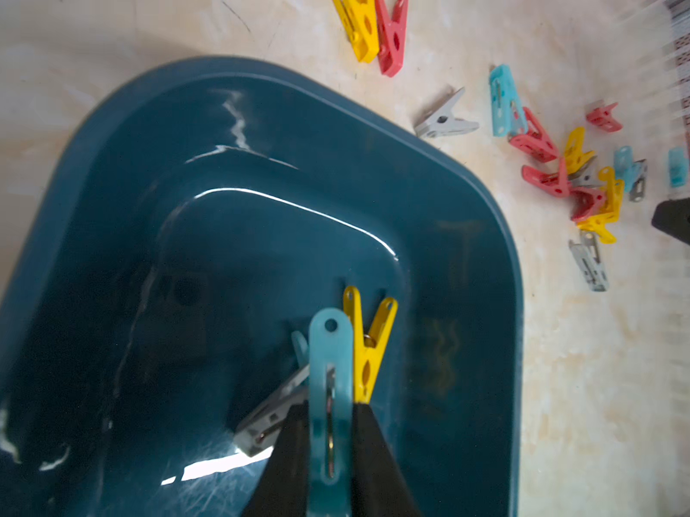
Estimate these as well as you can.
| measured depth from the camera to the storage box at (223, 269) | 0.129 m |
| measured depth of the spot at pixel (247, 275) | 0.134 m |
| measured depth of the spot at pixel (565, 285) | 0.281 m |
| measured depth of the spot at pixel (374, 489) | 0.061 m |
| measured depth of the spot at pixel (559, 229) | 0.286 m |
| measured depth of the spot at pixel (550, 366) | 0.258 m |
